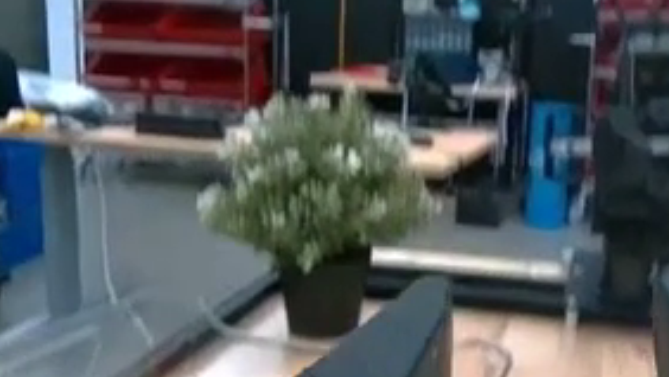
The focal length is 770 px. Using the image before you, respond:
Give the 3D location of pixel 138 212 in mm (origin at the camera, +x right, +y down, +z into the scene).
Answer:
(-911, 113, 3959)

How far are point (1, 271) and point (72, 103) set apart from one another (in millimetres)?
938

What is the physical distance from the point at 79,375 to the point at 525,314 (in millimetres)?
435

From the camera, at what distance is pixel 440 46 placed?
12.685 ft

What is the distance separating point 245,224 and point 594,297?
0.343 meters

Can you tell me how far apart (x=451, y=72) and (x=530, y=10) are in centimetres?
55.6

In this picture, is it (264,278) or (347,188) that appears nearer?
(347,188)

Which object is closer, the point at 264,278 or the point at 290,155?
the point at 290,155

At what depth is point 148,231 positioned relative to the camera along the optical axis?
144.75 inches

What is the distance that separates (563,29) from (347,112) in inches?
133.86

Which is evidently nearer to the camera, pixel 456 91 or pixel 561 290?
pixel 561 290

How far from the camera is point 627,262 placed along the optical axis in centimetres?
71.9

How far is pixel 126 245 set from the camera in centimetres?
348.8

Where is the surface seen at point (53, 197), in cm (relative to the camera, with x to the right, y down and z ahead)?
(-96.9, 3.3, 296.6)

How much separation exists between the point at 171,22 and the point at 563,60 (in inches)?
80.09

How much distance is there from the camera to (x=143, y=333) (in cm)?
55.7

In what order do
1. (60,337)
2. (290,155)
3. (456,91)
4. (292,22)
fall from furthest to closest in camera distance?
(292,22), (456,91), (290,155), (60,337)

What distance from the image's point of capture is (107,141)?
2.411 m

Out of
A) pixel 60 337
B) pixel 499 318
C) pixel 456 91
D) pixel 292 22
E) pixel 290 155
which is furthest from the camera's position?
pixel 292 22

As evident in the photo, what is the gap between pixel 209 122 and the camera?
7.874ft

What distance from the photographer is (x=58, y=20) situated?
458.4cm

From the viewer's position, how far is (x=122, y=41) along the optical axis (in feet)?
14.032

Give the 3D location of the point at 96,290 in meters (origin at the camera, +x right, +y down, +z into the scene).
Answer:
(-0.870, 0.383, 3.121)
